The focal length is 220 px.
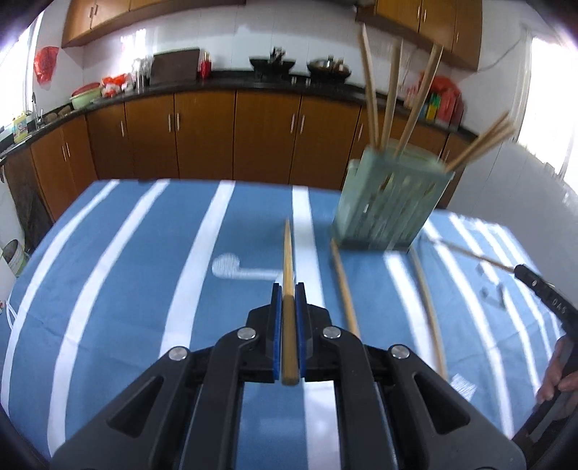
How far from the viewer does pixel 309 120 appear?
1.218 metres

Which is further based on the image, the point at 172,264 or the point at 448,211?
the point at 448,211

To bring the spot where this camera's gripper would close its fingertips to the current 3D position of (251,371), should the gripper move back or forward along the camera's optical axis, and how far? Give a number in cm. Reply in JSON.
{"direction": "back", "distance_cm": 6.8}

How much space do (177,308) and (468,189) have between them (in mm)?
2186

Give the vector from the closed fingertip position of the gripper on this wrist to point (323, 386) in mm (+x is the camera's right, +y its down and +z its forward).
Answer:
(32, 99, 33)

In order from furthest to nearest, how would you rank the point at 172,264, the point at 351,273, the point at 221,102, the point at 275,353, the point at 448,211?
the point at 448,211 > the point at 221,102 > the point at 351,273 > the point at 172,264 > the point at 275,353

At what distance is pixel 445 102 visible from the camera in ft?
4.131

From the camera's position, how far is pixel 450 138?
1.282 metres

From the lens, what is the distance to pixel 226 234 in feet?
0.970

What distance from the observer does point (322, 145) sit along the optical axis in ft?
4.383

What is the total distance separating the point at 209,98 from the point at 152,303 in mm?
1265

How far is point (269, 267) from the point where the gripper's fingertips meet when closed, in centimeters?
13.4

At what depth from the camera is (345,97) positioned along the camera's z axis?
112.9 cm

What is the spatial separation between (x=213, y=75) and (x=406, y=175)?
1797 millimetres

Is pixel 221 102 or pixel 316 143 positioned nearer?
pixel 221 102

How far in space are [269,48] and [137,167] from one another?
1345 millimetres

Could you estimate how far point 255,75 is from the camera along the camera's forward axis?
1.275 m

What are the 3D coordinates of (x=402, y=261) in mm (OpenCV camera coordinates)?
(172, 38, 302)

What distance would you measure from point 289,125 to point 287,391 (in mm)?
1341

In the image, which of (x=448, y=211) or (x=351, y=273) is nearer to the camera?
(x=351, y=273)

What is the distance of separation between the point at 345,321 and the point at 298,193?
0.818 feet

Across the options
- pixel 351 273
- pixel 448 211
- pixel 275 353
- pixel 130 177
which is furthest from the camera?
pixel 448 211

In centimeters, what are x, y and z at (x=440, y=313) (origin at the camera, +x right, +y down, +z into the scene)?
(20.3, 10.3, 23.2)

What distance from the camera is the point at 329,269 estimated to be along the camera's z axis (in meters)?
0.274

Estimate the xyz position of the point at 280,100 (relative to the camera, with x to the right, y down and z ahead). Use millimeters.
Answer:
(-47, -789, 1121)

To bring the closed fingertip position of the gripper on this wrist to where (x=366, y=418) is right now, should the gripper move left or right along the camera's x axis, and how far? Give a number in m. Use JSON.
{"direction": "right", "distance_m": 0.020}

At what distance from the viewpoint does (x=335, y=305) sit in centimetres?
23.3
